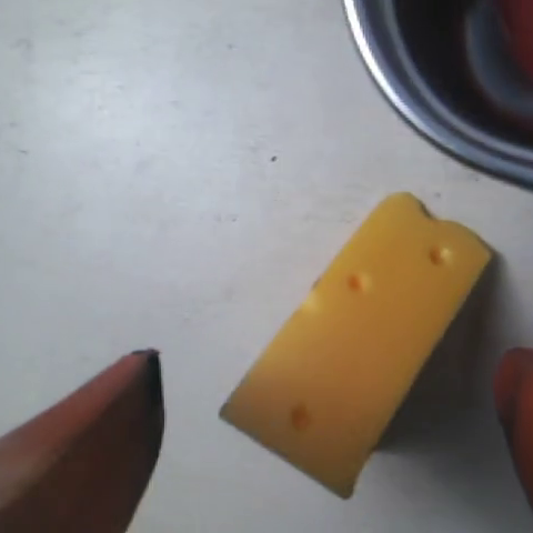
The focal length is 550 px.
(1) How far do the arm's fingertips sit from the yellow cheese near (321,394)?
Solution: 4 millimeters
